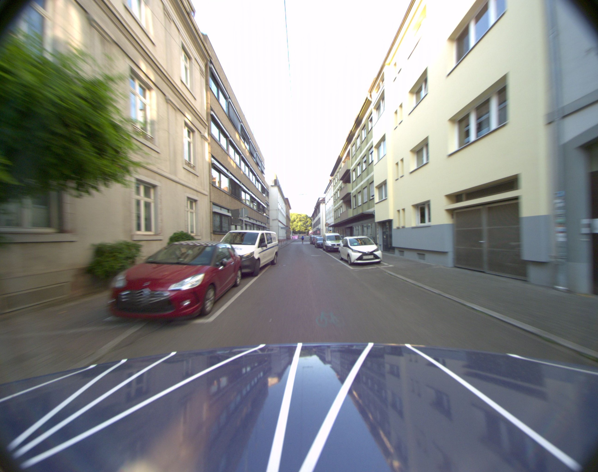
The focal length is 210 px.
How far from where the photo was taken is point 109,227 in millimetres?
6098

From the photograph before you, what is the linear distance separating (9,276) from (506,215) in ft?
39.2

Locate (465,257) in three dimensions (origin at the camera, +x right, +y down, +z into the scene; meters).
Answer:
(6.21, 0.73, 7.91)

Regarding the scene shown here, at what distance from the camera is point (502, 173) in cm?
599

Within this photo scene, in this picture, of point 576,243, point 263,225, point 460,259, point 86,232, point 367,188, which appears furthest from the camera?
point 263,225

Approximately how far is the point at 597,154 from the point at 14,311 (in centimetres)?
1243

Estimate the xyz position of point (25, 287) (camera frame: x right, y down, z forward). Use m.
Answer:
(-5.45, 0.97, 4.17)

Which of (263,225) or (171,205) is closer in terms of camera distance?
(171,205)

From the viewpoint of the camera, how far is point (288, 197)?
261 feet

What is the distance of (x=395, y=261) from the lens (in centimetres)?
1166

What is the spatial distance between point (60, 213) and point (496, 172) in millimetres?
11455

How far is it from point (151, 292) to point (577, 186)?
28.8ft

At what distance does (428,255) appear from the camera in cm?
994

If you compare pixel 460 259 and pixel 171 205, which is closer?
pixel 460 259

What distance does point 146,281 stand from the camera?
387 cm

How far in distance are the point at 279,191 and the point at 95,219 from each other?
171 ft

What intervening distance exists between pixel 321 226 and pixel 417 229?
169 ft

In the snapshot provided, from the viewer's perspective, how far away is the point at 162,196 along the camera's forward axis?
27.7ft

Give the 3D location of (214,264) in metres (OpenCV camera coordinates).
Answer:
(-2.00, 0.61, 4.91)

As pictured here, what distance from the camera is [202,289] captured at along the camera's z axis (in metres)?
4.05

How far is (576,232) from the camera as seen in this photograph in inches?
180

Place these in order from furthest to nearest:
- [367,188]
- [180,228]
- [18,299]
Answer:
1. [367,188]
2. [180,228]
3. [18,299]

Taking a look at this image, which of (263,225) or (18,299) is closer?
(18,299)
